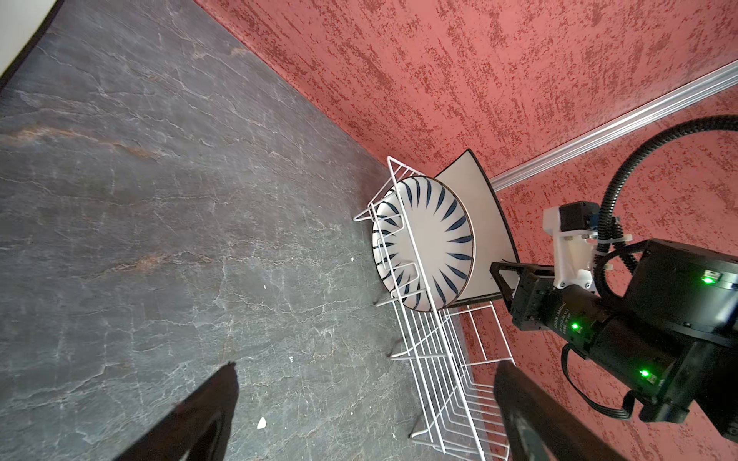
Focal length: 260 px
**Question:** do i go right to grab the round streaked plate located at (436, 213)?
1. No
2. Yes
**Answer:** 2. Yes

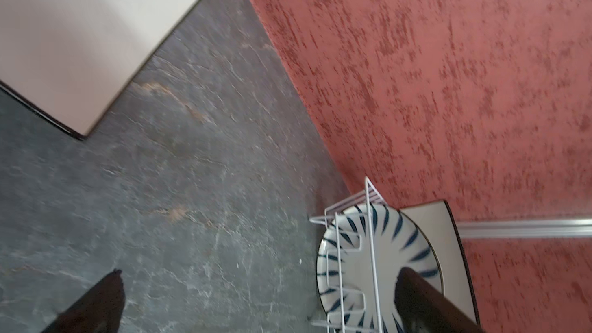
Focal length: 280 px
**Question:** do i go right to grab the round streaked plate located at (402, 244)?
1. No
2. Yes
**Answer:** 2. Yes

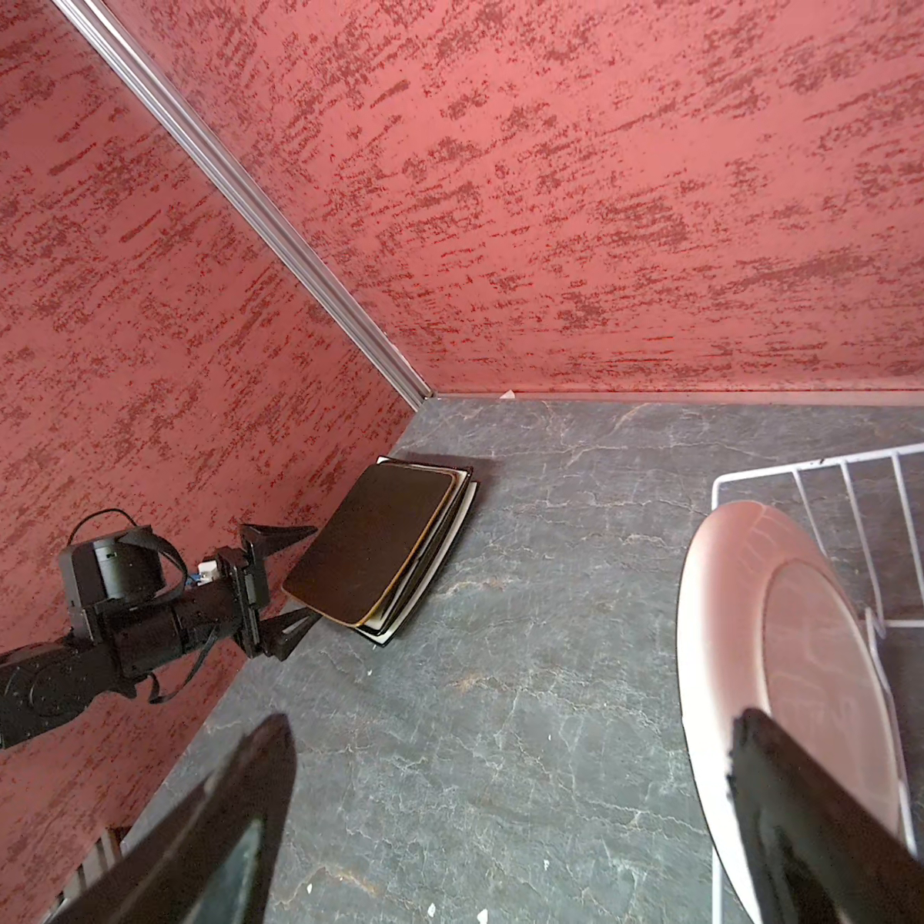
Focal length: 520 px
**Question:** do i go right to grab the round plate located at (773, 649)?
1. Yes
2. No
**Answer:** 1. Yes

